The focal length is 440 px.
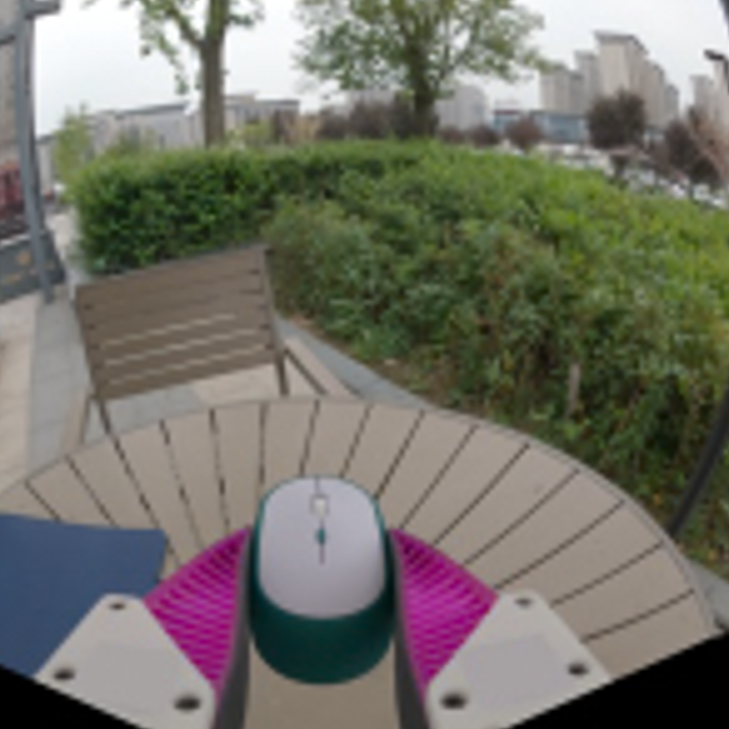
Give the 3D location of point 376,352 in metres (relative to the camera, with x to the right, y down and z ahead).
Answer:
(0.066, -0.064, 2.238)

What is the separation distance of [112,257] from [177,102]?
2.778 meters

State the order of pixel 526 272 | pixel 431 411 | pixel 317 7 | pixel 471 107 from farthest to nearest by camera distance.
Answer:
pixel 471 107 > pixel 317 7 > pixel 526 272 > pixel 431 411

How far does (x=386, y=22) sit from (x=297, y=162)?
297.3cm

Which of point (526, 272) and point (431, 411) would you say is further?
point (526, 272)

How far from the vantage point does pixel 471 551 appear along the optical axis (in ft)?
1.159

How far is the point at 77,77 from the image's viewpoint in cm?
332.7

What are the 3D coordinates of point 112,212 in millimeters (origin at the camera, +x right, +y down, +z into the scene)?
(-1756, -1092, 2582)

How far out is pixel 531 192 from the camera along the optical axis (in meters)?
2.461

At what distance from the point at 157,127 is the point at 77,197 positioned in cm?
241.5

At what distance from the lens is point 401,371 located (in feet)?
6.995

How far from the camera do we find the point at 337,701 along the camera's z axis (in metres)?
0.231

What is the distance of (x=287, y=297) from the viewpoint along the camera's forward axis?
2816 mm

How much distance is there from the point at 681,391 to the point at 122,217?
332.5 centimetres

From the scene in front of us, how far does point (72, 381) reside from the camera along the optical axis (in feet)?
6.769

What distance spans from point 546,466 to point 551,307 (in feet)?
4.503

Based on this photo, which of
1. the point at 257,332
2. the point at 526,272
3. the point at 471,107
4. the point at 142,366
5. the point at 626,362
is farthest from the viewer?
the point at 471,107

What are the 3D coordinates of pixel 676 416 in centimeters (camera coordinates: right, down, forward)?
(109.3, 17.6, 121.6)

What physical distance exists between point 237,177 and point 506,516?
332.3 centimetres

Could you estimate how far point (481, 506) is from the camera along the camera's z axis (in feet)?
1.318

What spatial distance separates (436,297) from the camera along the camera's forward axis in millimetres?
2091

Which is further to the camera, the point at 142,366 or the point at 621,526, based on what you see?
the point at 142,366

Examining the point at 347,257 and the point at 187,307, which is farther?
the point at 347,257
